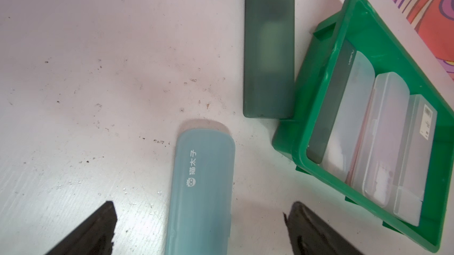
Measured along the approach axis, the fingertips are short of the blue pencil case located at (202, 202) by 77 mm.
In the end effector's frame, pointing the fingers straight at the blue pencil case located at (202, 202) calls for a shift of 1 mm right and 94 mm down.
